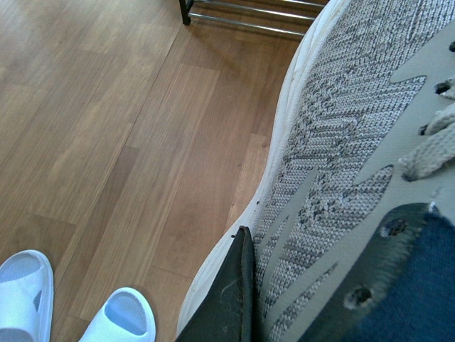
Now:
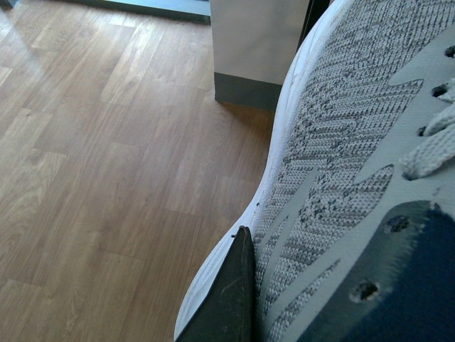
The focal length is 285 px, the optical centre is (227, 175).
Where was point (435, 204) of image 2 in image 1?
on the gripper
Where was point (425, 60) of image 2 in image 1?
moved
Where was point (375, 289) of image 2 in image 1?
on the gripper
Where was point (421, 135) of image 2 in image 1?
on the gripper
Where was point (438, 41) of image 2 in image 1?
moved
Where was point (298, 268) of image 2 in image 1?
on the gripper
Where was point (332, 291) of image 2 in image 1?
on the gripper
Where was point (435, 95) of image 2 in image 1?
on the gripper
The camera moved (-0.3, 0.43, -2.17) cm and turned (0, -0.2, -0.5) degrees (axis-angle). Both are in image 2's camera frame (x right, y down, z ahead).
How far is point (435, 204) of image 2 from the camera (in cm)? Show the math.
Match in image 1: it moves with the camera, so can't triangulate
Estimated depth ≈ 5.2 cm
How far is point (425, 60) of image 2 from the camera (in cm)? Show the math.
Match in image 1: it moved, so can't triangulate
Estimated depth ≈ 7.9 cm
